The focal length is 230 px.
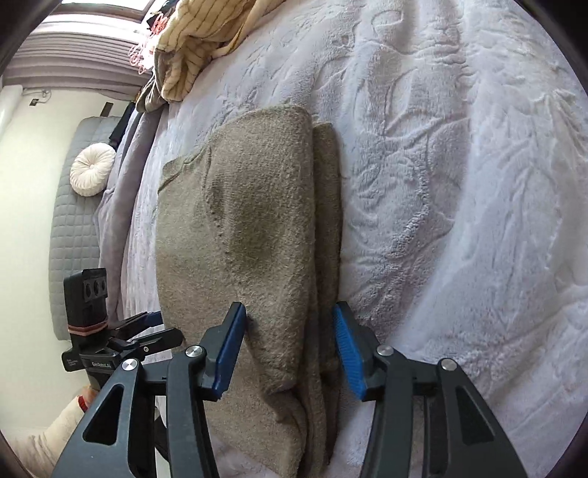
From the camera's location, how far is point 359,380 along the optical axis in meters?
0.07

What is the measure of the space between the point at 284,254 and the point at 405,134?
81 mm

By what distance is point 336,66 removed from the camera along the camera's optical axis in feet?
0.36

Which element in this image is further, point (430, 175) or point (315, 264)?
point (315, 264)

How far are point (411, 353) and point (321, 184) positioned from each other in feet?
0.30

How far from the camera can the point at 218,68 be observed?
238 millimetres

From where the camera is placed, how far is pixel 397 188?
88 millimetres

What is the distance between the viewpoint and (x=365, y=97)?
0.10 metres

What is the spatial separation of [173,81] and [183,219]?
326 millimetres

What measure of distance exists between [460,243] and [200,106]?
12.92 inches

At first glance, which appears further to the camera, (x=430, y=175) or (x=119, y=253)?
(x=119, y=253)

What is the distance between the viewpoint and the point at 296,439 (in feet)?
0.32

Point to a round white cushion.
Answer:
(92, 169)

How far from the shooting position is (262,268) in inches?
4.56

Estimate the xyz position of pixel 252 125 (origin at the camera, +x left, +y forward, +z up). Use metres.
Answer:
(0.023, 0.126, 0.080)

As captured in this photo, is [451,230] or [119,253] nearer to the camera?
[451,230]

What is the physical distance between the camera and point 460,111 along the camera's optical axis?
0.06 meters

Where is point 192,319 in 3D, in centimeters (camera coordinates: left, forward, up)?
(7.7, 16.2, -5.2)
